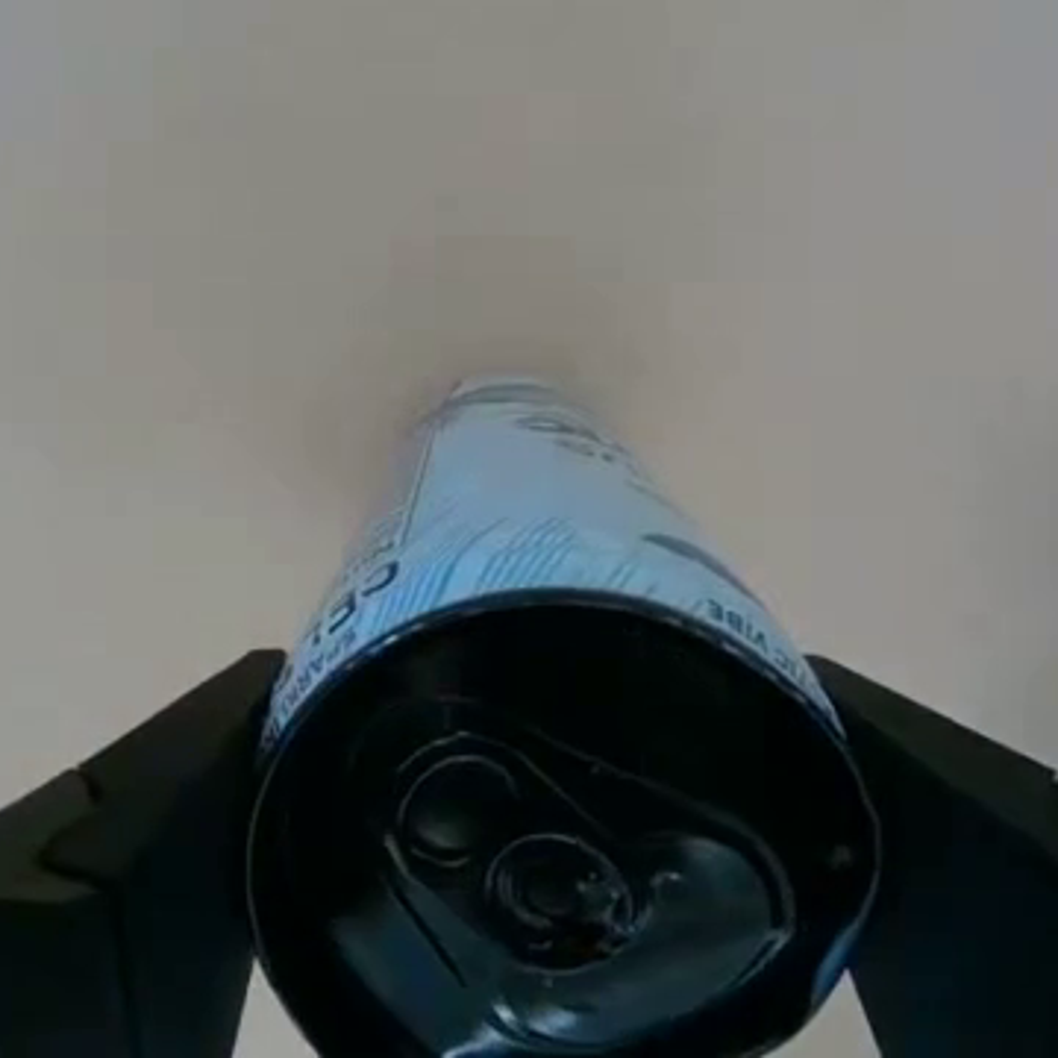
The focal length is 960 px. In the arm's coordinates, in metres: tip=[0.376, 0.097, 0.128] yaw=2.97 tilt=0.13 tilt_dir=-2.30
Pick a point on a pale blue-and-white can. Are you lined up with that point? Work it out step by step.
Pale blue-and-white can: at (556, 706)
Where the gripper would land: (539, 695)
Gap right in the image ≈ -0.003 m
Gap up in the image ≈ 0.011 m
Image right, in the arm's axes = (cos(yaw), sin(yaw)) = (cos(2.97), sin(2.97)) = (-0.985, 0.171)
Image up, in the arm's axes = (-sin(yaw), cos(yaw)) = (-0.171, -0.985)
Move = gap right * image right + gap up * image up = -0.003 * (-0.985, 0.171) + 0.011 * (-0.171, -0.985) = (0.001, -0.011) m
Target = tip + move = (0.376, 0.097) + (0.001, -0.011) = (0.377, 0.086) m
Distance to move = sqrt(0.001^2 + (-0.011)^2) = 0.011 m
Lined up (within 0.02 m)? 0.011 < 0.02, so yes
